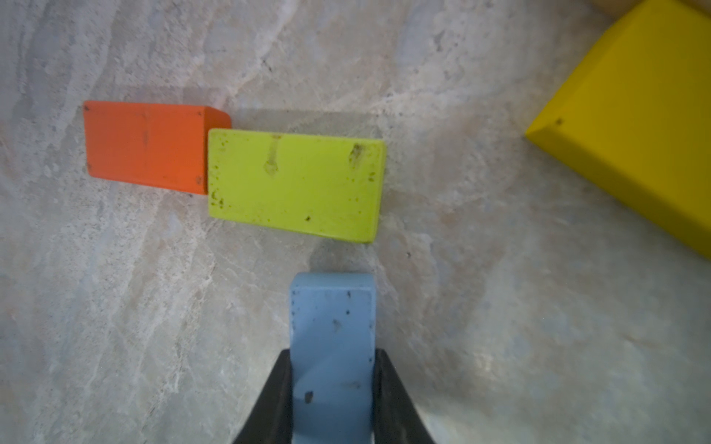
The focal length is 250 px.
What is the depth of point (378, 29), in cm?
8.5
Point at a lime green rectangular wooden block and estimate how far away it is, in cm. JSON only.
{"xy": [296, 184], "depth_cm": 8.5}
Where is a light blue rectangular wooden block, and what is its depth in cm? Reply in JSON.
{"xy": [333, 315], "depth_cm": 8.1}
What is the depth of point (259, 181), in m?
0.088
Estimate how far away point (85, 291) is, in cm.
14.2
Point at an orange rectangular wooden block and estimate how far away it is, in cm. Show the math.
Position in the image: (146, 144)
Edges: (146, 185), (159, 104)
Span in the image = √((159 - 146)² + (185 - 104)²) = 82 px
Actual span ≈ 3.0 cm
Distance from the camera = focal length · actual span / span in the image = 250 · 3.0 / 82 = 9.1 cm
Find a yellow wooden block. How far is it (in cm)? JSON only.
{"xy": [630, 115], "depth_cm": 6.1}
